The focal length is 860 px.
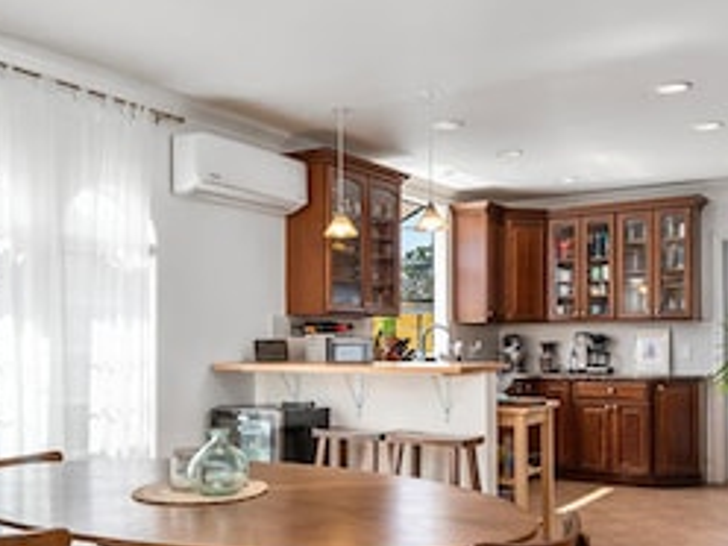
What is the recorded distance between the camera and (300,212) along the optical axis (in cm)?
527

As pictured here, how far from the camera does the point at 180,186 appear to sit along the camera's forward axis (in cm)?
442

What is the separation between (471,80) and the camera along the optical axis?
13.9ft

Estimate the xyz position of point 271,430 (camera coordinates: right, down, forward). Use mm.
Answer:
(-485, 828, 4435)

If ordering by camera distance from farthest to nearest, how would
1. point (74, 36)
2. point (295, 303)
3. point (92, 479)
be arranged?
point (295, 303), point (74, 36), point (92, 479)

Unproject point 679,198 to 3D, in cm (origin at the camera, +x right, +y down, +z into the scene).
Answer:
(248, -56, 691)

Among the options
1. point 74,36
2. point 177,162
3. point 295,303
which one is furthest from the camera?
point 295,303

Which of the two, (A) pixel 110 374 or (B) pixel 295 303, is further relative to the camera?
(B) pixel 295 303

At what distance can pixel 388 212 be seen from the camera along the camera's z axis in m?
5.88

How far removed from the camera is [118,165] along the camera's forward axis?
406 centimetres

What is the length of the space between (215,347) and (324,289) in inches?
30.7

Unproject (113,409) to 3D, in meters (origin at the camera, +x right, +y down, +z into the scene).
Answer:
(-1.17, 0.64, 3.96)

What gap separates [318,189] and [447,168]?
146 centimetres

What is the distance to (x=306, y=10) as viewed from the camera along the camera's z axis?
3.36 meters

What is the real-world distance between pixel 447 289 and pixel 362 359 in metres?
2.41

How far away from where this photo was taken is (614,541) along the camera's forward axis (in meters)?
4.88

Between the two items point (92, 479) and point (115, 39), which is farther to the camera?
point (115, 39)

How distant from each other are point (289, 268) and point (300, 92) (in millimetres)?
1217

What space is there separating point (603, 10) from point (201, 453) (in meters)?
2.24

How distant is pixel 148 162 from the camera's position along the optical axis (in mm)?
4275

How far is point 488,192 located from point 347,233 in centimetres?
305

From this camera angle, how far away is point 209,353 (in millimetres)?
4676

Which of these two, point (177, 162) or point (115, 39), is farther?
point (177, 162)
